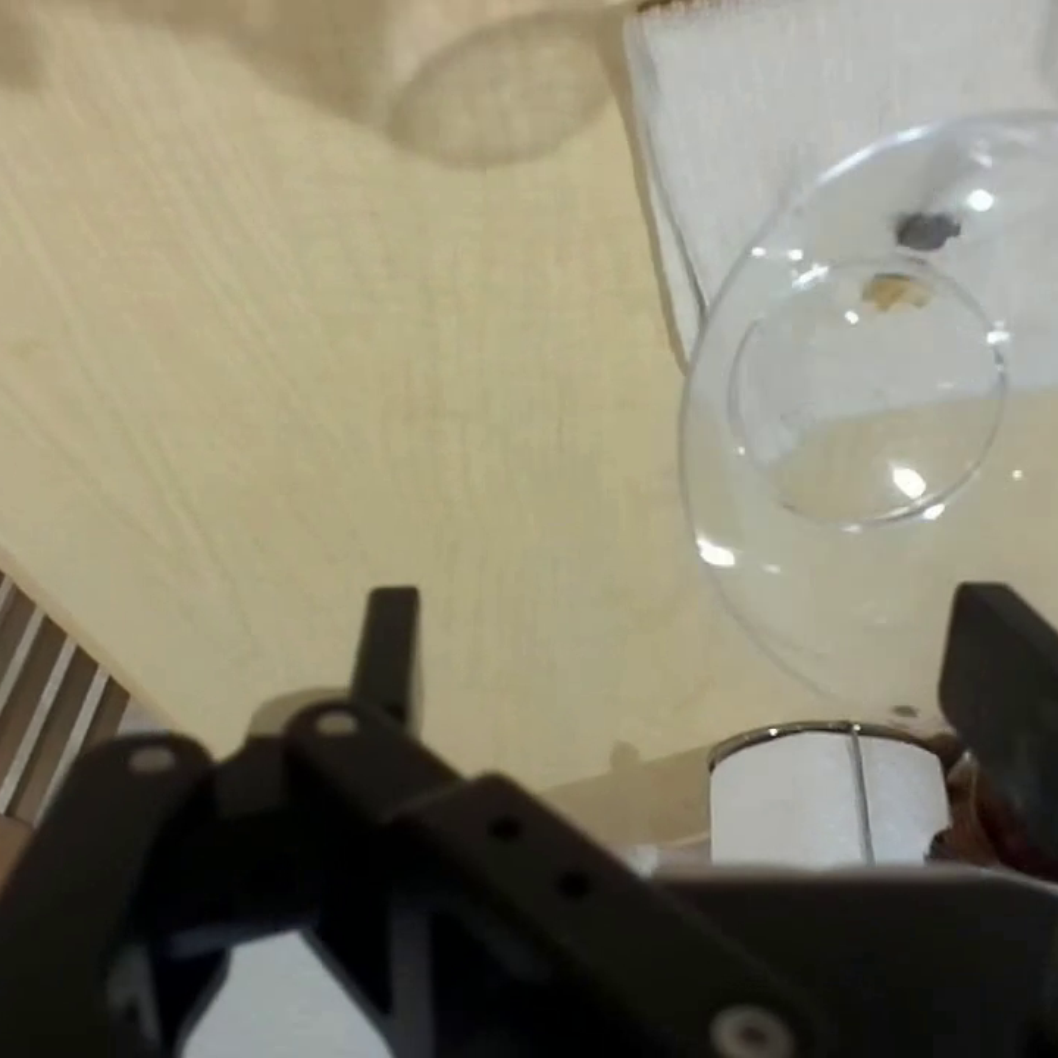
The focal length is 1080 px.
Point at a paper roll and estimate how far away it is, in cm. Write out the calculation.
Position in the image: (829, 798)
Endpoints: (710, 800), (943, 792)
Size in the image = sqrt((943 - 710)**2 + (800 - 792)**2) = 233 px
Actual size ~ 15.6 cm
Depth = focal length * actual size / size in the image = 1080 * 15.6 / 233 = 72.3 cm
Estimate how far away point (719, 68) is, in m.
0.297
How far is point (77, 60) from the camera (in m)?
0.323
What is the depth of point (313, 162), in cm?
34.9
